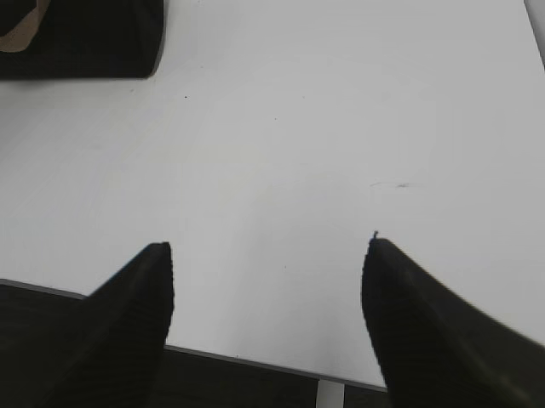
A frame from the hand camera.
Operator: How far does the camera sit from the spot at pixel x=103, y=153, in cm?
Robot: 37.6 cm.
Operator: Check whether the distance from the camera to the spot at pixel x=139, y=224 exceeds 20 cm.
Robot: yes
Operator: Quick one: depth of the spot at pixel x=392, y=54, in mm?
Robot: I'd estimate 476 mm.
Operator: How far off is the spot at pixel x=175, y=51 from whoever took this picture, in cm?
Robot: Roughly 45.8 cm from the viewpoint.
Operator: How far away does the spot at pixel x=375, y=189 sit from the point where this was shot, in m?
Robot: It's about 0.372 m away.
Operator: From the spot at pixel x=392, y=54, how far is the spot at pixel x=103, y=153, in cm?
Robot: Estimated: 32.7 cm.
